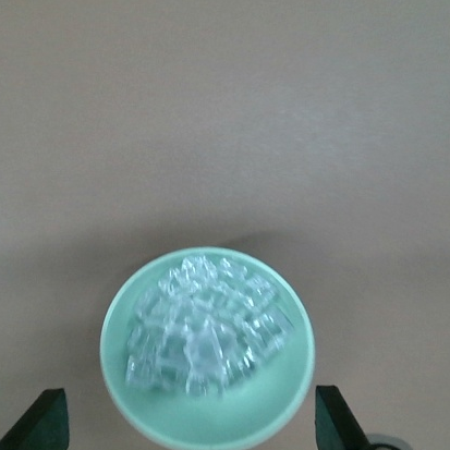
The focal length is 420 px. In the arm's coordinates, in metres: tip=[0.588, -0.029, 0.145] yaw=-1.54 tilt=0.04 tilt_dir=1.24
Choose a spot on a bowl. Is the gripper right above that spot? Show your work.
Bowl: pixel (228, 424)
Where the gripper would land: (207, 309)
Gap right in the image ≈ 0.014 m
Gap up in the image ≈ -0.079 m
Image right, in the arm's axes = (cos(yaw), sin(yaw)) = (cos(-1.54), sin(-1.54)) = (0.031, -1.000)
Image up, in the arm's axes = (-sin(yaw), cos(yaw)) = (1.000, 0.031)
Move = gap right × image right + gap up × image up = 0.014 × (0.031, -1.000) + (-0.079) × (1.000, 0.031) = (-0.079, -0.016) m
Goal = tip + move = (0.588, -0.029) + (-0.079, -0.016) = (0.509, -0.045) m
Distance to move = √((-0.079)² + (-0.016)²) = 0.081 m
Lined up (within 0.02 m)? 0.081 ≥ 0.02, so no
